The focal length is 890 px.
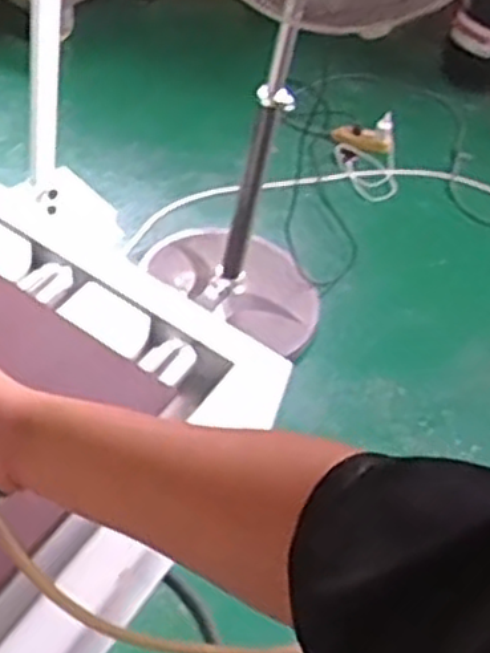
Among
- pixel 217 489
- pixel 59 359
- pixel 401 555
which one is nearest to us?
pixel 401 555

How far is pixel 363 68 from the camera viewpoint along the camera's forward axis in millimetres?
2829

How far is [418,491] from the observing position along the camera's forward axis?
46.0 cm

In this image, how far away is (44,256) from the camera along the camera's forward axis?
97.2 cm

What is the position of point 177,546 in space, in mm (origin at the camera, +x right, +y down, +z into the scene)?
(-41, 125, 532)

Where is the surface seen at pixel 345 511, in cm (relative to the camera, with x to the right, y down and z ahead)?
(4.8, 8.9, 46.2)

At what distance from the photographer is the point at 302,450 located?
513 mm

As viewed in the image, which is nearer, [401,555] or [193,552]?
[401,555]

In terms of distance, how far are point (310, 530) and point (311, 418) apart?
1.407m

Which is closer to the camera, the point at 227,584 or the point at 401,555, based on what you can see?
the point at 401,555

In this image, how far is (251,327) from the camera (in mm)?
1953

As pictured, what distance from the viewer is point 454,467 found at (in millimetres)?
469

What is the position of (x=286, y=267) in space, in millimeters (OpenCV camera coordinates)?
(94, -145, 2145)

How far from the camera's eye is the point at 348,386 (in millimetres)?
1964

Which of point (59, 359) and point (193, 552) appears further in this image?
point (59, 359)

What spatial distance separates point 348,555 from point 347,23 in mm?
1168

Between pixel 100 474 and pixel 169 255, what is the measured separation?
1685mm

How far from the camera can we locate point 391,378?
6.687 ft

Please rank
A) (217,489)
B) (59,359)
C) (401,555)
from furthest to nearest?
1. (59,359)
2. (217,489)
3. (401,555)

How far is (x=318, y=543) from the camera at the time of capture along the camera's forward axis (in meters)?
0.455

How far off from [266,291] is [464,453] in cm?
54.1

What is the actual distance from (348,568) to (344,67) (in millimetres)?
2541

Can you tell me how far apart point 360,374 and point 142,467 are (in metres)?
1.514
